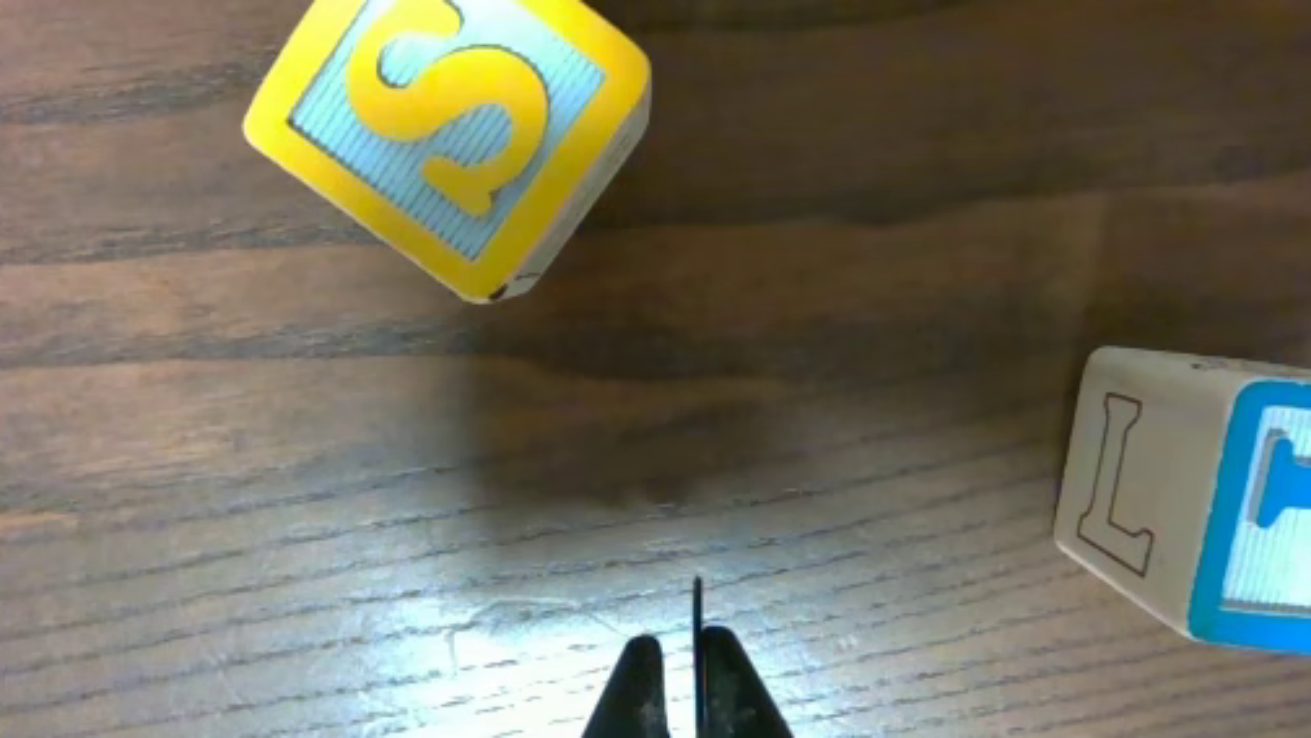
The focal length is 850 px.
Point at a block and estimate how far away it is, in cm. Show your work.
Pixel: (1275, 495)
Endpoints: (1252, 646), (1296, 369)
Apparent span = √((1296 − 1252)² + (646 − 369)²) = 280 px
True span ≈ 3.0 cm
Depth = focal length × true span / apparent span = 850 × 3.0 / 280 = 9.1 cm
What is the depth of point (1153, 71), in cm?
11.3
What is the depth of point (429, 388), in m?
0.12
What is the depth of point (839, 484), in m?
0.12
